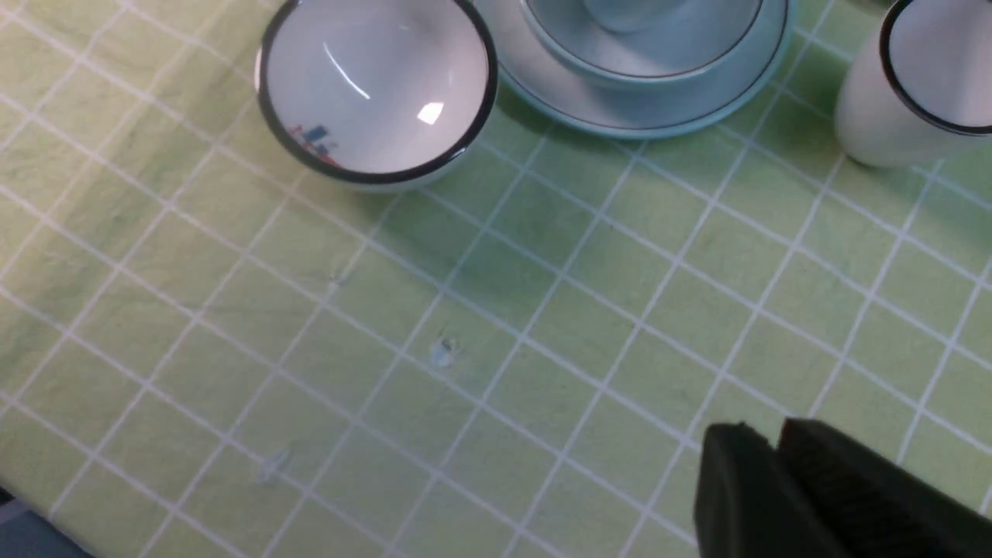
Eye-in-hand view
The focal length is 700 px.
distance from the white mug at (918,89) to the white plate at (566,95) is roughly 16.8 cm
